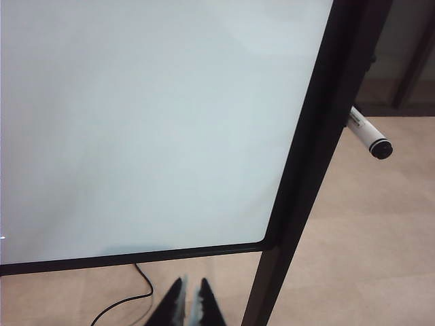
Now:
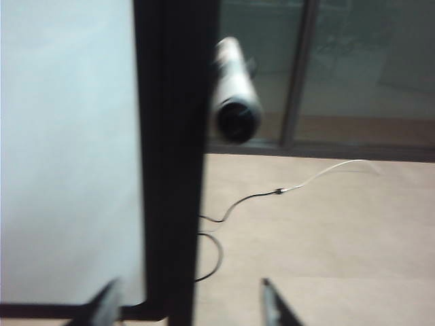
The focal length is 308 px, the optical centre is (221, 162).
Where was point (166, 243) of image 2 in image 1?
[293, 205]
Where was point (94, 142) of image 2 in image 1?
[265, 151]
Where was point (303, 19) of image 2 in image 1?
out of view
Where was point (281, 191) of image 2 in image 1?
hidden
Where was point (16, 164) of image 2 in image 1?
[217, 167]
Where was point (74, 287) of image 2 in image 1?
[222, 237]
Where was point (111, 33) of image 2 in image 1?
[294, 95]
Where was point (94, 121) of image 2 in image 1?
[269, 140]
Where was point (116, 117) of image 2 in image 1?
[282, 138]
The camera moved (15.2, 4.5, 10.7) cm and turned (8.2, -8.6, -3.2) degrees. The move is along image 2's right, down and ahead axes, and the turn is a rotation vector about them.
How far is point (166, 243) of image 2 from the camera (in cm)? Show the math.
In image 1: (293, 205)
Lens distortion: small
Corrected for the turn = (293, 205) rotated by (-8.2, 8.6, 3.2) degrees = (343, 260)
Parallax in x = 343 − 166 = 177 px
Pixels from centre = 343 − 221 = 122 px
Depth = (focal length × move right − pixels from centre × move ahead) / parallax = (308 × 15.2 − 122 × 10.7) / 177 = (4681.6 − 1305.4) / 177 = 3376.2 / 177 = 19.1 cm
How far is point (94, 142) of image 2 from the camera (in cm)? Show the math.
In image 1: (265, 151)
Lens distortion: small
Corrected for the turn = (265, 151) rotated by (-8.2, 8.6, 3.2) degrees = (313, 200)
Parallax in x = 313 − 94 = 219 px
Pixels from centre = 313 − 221 = 92 px
Depth = (focal length × move right − pixels from centre × move ahead) / parallax = (308 × 15.2 − 92 × 10.7) / 219 = (4681.6 − 984.4) / 219 = 3697.2 / 219 = 16.9 cm
